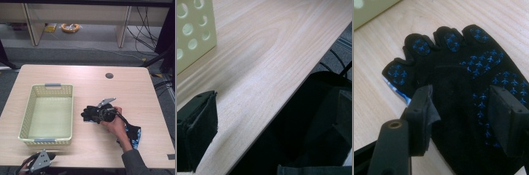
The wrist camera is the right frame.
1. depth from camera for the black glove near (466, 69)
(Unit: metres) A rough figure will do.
0.10 metres
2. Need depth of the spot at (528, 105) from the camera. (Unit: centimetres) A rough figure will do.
9 centimetres
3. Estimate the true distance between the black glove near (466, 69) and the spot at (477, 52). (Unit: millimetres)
15 millimetres
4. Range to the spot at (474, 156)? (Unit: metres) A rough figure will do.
0.08 metres
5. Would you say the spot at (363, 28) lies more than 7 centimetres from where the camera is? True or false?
true
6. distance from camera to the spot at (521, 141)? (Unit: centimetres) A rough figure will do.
7 centimetres
